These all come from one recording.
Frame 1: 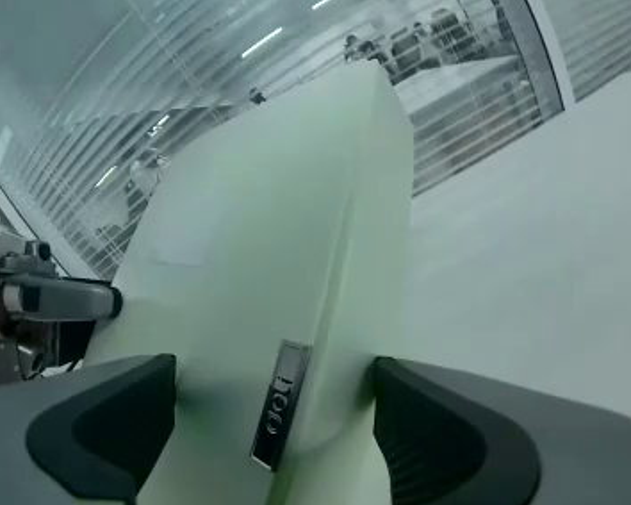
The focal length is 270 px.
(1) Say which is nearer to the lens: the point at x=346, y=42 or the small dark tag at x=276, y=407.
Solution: small dark tag at x=276, y=407
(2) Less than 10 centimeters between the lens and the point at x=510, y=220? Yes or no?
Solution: no
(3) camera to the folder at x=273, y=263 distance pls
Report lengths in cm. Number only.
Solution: 9.4
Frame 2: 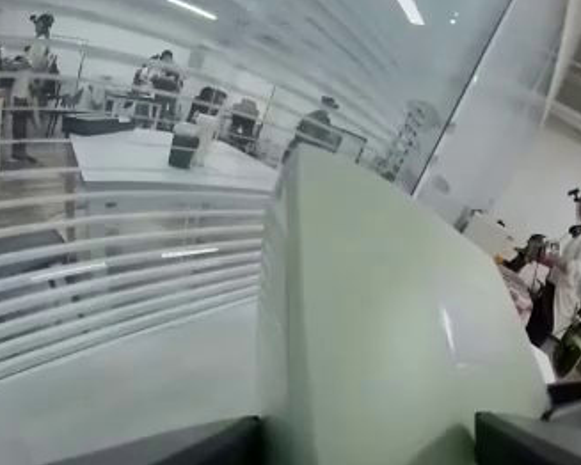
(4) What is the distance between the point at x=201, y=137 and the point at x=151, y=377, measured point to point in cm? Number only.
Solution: 23.0
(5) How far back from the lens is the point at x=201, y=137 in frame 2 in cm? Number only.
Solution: 26.4
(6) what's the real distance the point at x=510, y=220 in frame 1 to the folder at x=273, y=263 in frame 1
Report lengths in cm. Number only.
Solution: 29.2
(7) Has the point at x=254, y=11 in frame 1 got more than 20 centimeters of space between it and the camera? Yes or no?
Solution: yes
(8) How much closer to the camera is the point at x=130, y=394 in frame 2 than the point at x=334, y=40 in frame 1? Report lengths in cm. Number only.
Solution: 11.0
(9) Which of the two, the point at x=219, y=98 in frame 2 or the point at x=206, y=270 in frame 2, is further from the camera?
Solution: point at x=206, y=270 in frame 2
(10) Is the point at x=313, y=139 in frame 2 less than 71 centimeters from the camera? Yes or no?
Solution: yes
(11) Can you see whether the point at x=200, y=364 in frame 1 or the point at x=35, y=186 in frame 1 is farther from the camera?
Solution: point at x=35, y=186 in frame 1
